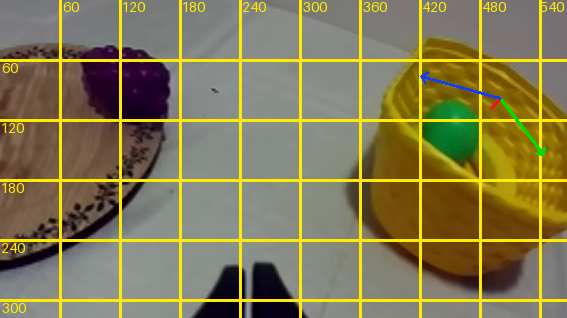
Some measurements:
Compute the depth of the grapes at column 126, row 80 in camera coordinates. About 0.360 m from the camera.
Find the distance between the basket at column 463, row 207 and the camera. Maybe 0.281 m.
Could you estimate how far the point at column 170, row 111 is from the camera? Close to 0.416 m.
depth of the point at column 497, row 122 The camera is 0.424 m from the point at column 497, row 122.
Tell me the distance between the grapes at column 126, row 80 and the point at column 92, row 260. approx 0.158 m
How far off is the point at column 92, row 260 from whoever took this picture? About 0.282 m.
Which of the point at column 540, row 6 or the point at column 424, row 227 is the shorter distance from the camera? That's the point at column 424, row 227.
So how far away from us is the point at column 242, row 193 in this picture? It's about 0.357 m away.
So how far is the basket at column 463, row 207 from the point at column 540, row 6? Roughly 0.393 m in a straight line.
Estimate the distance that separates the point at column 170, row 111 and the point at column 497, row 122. It comes to 0.331 m.
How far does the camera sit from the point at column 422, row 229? It's about 0.316 m away.
